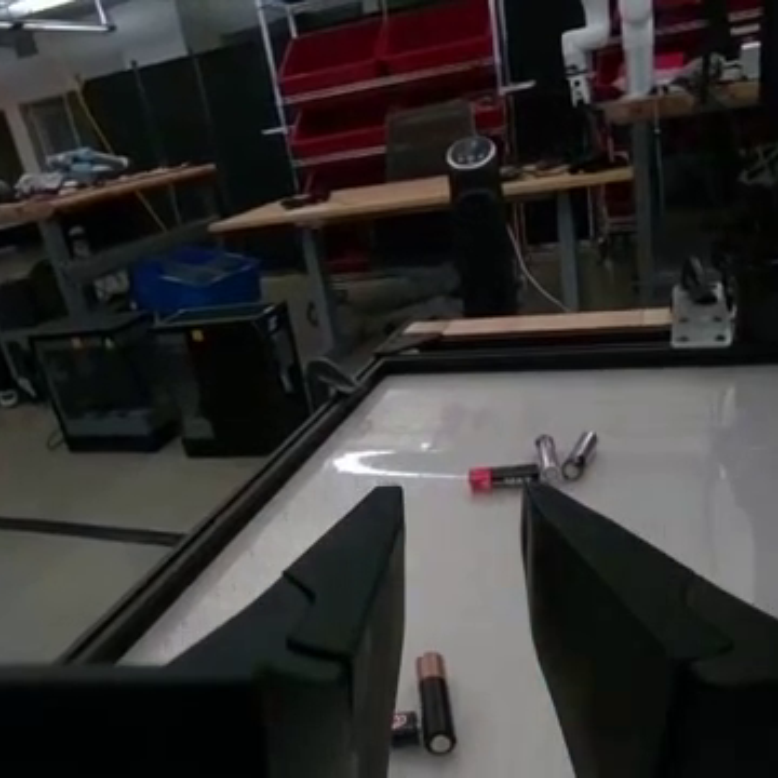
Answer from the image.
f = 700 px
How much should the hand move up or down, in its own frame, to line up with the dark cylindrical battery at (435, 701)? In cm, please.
down 17.5 cm
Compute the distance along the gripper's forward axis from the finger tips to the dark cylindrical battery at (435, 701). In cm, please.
14.6 cm
